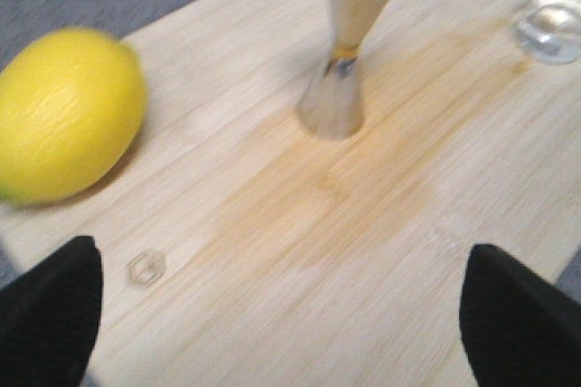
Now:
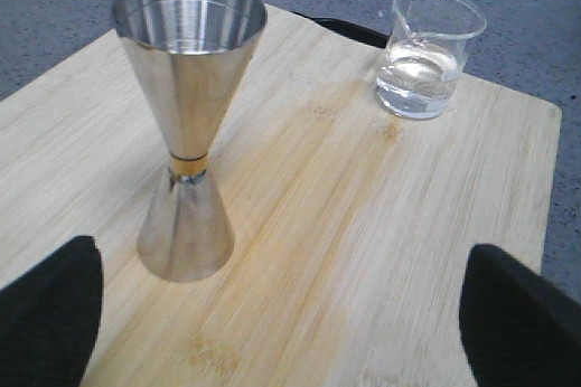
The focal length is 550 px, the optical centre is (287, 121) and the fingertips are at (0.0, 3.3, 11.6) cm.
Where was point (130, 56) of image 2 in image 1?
out of view
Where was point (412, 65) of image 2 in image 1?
[557, 12]
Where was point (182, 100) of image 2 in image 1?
[352, 0]
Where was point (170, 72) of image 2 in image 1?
out of view
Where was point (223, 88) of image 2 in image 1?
out of view
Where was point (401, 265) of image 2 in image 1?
[489, 169]
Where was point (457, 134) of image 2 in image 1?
out of view
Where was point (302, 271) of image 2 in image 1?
[410, 153]
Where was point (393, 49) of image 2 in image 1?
out of view
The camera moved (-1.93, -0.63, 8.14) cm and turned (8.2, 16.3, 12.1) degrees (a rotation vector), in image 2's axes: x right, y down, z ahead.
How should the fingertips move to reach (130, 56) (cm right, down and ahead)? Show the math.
Same point in image 1: out of view, so can't triangulate
Estimated depth ~ 16.7 cm
Right of the camera = (x - centre x) * depth / focal length = (130 - 287) * 16.7 / 550 = -4.8 cm
Down from the camera = (y - centre y) * depth / focal length = (56 - 121) * 16.7 / 550 = -2.0 cm
From the fingertips = (right, down, depth) - fingertips = (-4.8, -2.0, 16.7) - (0.0, 3.3, 11.6) = (-4.8, -5.3, 5.1) cm
Between the fingers? no
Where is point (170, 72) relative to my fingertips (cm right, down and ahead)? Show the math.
Same point in image 1: out of view, so can't triangulate
Estimated depth ~ 16.1 cm
Right of the camera = (x - centre x) * depth / focal length = (170 - 287) * 16.1 / 550 = -3.4 cm
Down from the camera = (y - centre y) * depth / focal length = (72 - 121) * 16.1 / 550 = -1.4 cm
From the fingertips = (right, down, depth) - fingertips = (-3.4, -1.4, 16.1) - (0.0, 3.3, 11.6) = (-3.4, -4.7, 4.5) cm
Between the fingers? no
